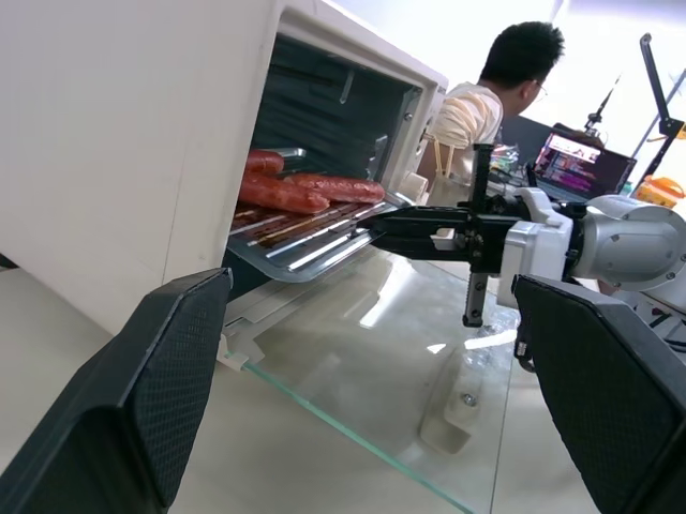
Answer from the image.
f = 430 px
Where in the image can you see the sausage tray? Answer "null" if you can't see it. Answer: (x=312, y=247)
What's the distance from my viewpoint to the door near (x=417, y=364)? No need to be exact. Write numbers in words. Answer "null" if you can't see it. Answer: Three hundred seven millimetres.
